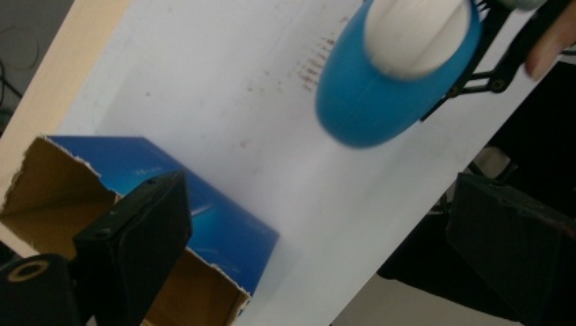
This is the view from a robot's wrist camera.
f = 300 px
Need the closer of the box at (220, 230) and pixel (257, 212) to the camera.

Of the box at (220, 230) and pixel (257, 212), the one in front from the camera's view is the box at (220, 230).

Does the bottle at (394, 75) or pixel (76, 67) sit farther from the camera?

For the bottle at (394, 75) versus pixel (76, 67), the deeper object is pixel (76, 67).

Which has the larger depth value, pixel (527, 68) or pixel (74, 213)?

Depth comparison of pixel (527, 68) and pixel (74, 213): the farther is pixel (74, 213).

